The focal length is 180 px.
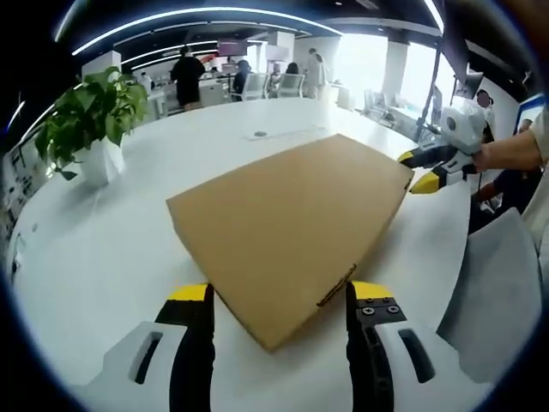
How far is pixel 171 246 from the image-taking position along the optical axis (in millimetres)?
214

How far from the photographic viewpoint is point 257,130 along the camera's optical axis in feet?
1.762

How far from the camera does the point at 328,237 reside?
128 millimetres

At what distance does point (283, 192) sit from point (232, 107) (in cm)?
84.4

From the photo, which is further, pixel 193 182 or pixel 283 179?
pixel 193 182

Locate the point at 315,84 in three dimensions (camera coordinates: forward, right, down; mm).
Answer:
(2986, 676, -2382)

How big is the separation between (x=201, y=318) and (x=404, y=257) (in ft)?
0.882

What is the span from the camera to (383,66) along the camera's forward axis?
3068mm

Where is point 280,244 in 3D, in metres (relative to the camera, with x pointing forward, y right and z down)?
(0.122, 0.000, 0.027)

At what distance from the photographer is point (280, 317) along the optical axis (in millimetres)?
83

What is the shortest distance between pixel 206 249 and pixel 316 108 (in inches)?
38.26

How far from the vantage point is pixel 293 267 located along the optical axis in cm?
10.8

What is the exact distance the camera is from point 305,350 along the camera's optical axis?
0.135 metres

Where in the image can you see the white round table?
(103,250)

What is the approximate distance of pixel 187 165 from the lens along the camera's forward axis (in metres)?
0.372

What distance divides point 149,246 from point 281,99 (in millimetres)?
1097

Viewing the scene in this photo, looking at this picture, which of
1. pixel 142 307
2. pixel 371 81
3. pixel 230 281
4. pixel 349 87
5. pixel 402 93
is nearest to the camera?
pixel 230 281

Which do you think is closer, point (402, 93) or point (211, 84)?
point (211, 84)
